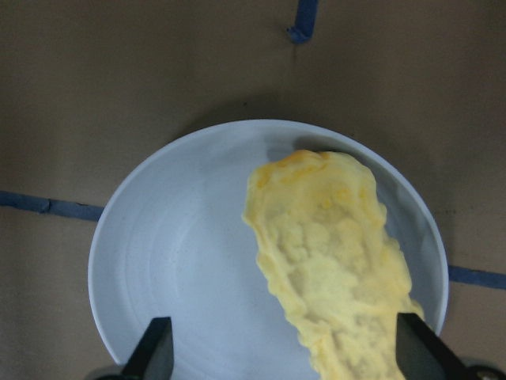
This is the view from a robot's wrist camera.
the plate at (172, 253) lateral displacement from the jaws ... 0.063 meters to the left
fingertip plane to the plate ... 0.070 meters
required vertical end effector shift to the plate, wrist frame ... 0.010 meters up
